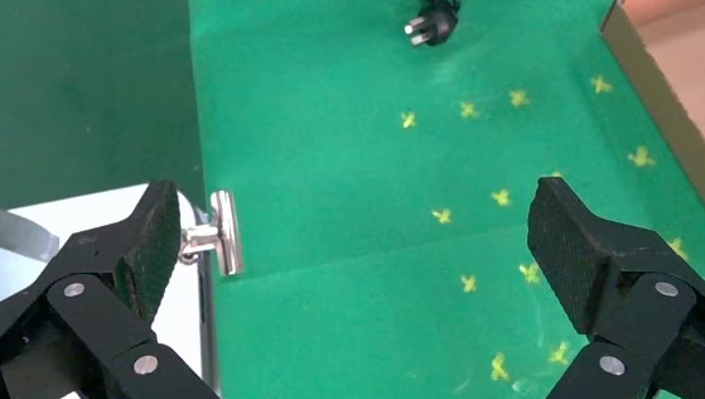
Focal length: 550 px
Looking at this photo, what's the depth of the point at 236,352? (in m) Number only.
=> 0.42
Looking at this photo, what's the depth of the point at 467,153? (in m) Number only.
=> 0.47
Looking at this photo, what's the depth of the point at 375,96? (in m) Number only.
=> 0.50
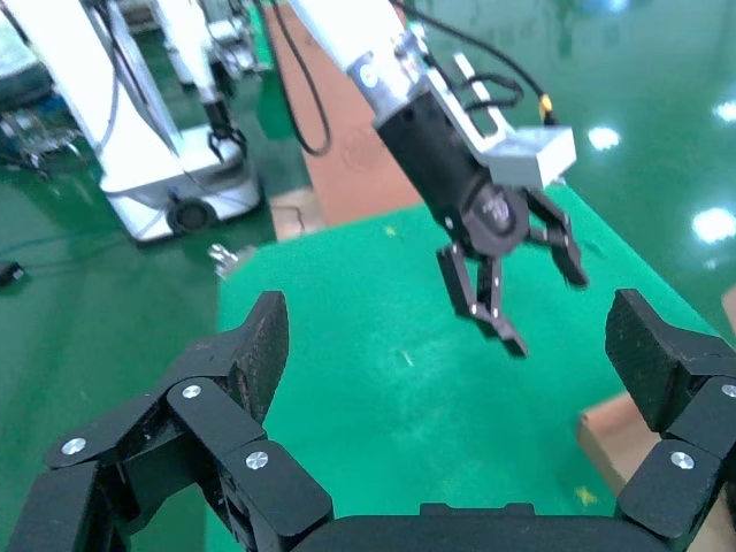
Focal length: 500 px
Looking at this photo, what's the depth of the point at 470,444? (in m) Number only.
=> 0.50
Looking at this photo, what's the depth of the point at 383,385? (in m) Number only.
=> 0.58
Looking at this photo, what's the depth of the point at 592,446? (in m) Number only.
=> 0.46
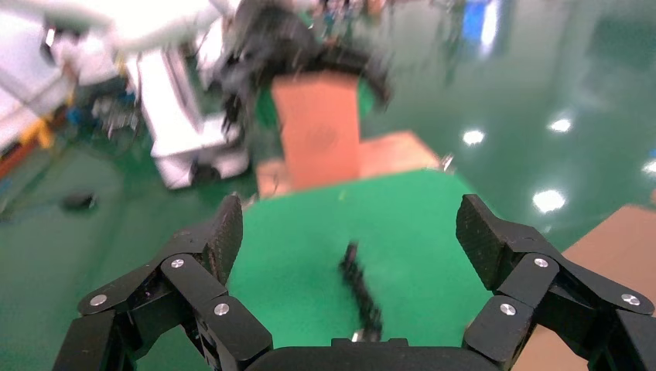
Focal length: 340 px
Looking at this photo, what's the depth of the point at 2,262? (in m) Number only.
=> 0.59
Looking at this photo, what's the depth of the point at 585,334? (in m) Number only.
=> 0.09
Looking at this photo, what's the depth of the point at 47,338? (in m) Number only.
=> 0.48
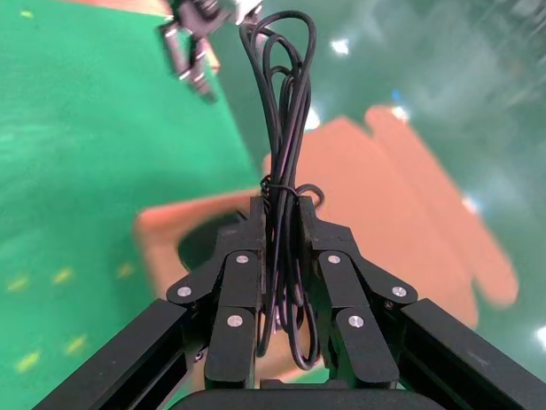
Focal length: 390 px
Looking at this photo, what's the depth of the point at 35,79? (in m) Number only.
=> 0.55
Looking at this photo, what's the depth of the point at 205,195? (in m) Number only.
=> 0.59
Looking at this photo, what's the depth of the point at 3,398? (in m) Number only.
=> 0.34
